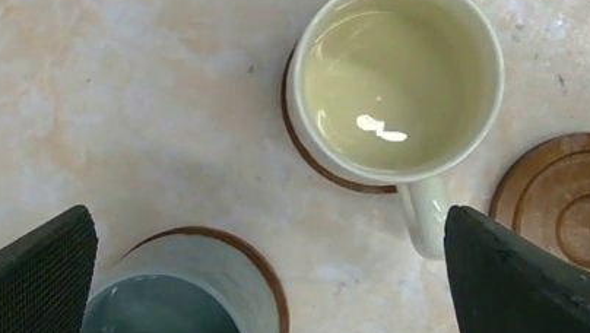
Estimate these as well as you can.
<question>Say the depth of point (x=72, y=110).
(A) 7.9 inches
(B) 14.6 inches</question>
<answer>B</answer>
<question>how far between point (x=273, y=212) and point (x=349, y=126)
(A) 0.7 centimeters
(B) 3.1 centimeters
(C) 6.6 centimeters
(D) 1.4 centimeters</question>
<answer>C</answer>
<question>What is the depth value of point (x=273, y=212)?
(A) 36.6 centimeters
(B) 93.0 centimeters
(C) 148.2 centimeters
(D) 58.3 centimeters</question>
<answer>A</answer>
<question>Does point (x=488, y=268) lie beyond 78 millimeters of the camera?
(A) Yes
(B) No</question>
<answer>A</answer>
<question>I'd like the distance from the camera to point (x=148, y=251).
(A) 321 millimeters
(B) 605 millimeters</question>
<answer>A</answer>
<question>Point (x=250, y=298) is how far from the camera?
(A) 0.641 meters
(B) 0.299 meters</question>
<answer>B</answer>
